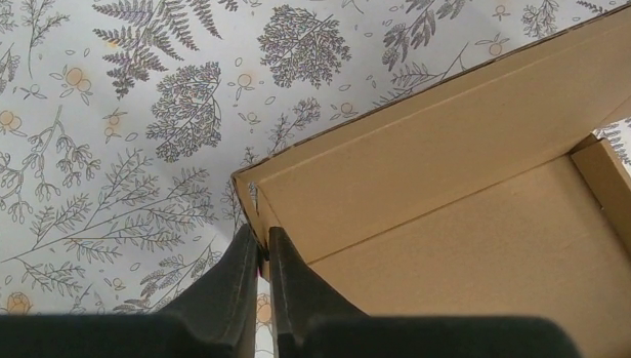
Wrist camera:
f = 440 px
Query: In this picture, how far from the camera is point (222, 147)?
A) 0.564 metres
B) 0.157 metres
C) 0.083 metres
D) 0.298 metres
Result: D)
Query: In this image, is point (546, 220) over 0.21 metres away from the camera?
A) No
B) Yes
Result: B)
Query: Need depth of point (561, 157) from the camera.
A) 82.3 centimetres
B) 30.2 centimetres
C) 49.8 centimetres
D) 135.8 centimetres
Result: B)
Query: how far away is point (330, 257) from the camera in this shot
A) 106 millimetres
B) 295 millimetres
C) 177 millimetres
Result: B)
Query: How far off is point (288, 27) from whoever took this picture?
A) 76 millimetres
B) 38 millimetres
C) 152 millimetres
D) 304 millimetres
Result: D)
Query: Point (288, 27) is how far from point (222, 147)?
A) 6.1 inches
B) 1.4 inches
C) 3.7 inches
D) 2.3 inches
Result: C)
